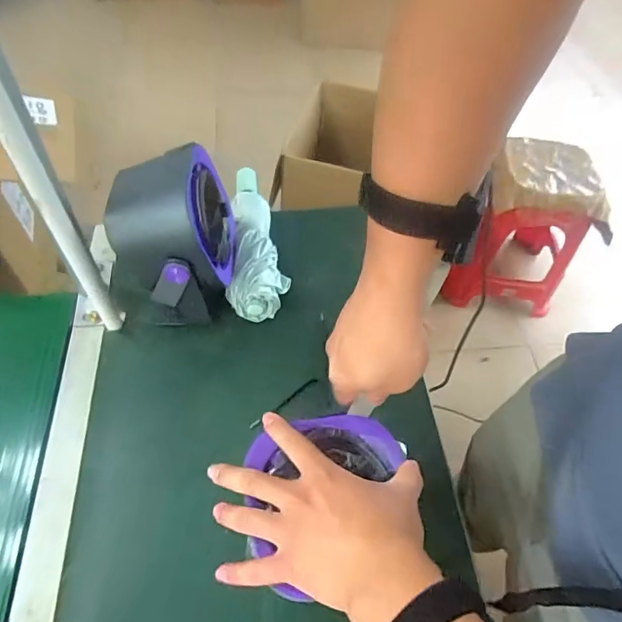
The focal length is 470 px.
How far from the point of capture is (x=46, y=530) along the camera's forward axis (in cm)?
47.2

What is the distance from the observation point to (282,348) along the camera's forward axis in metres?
0.616

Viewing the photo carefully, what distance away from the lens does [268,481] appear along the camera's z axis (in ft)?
1.234

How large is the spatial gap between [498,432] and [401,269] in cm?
49.2

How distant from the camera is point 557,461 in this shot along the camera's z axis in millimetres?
448

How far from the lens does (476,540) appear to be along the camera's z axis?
0.711 m

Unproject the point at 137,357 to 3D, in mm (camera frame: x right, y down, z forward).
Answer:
(-219, 59, 587)

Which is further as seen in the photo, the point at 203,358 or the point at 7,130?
the point at 203,358

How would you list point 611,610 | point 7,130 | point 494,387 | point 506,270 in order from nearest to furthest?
point 7,130 < point 611,610 < point 494,387 < point 506,270

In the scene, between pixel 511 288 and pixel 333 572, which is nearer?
pixel 333 572

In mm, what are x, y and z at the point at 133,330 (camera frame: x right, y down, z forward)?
(-229, 25, 600)

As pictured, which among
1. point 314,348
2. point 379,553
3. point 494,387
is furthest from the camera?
point 494,387

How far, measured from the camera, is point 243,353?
608 millimetres

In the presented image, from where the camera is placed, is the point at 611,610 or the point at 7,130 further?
the point at 611,610

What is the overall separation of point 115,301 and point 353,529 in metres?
0.451

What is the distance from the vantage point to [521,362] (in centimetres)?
163.3

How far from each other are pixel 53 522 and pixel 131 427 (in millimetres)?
125

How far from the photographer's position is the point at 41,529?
470 millimetres

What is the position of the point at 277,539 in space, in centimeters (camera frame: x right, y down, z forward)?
(-2.5, 16.9, 34.4)

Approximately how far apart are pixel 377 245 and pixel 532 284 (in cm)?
152.4

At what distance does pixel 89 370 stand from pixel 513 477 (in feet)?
1.815

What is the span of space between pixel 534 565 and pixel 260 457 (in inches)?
13.77

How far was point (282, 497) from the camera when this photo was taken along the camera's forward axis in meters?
0.360
